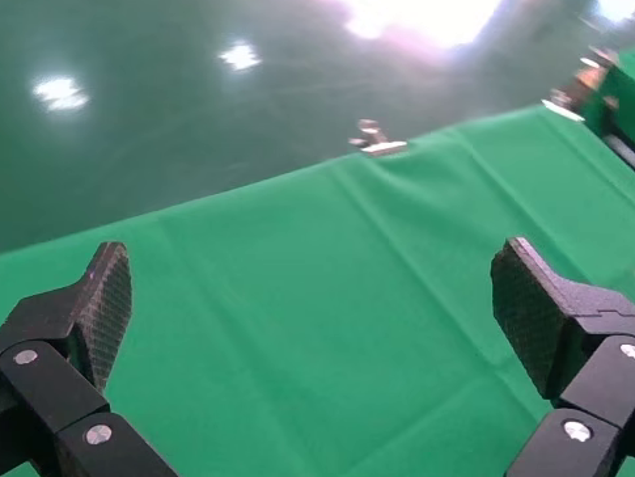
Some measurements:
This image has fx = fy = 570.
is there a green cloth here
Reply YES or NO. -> YES
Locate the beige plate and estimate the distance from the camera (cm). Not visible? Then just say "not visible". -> not visible
